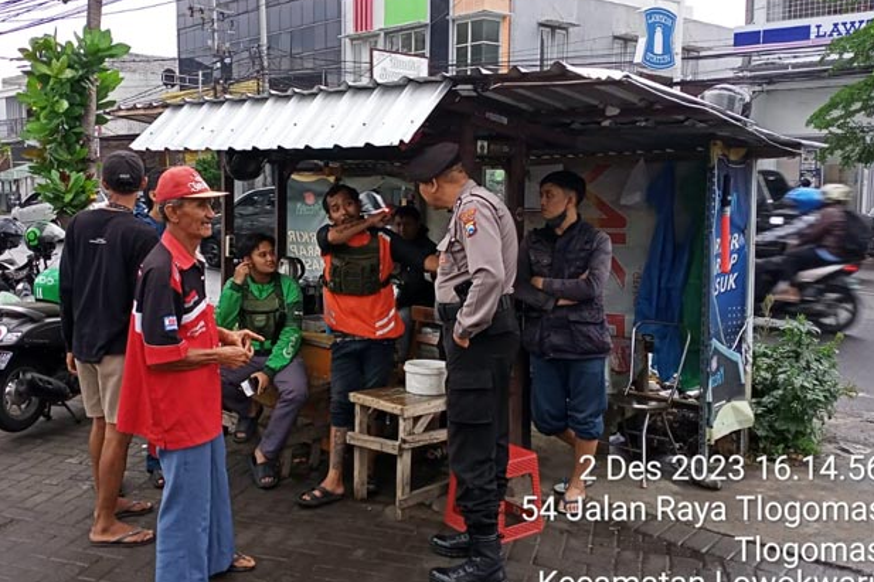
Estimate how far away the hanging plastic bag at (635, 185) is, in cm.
556.6
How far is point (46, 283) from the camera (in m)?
6.426
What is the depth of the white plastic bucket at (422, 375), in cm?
460.2
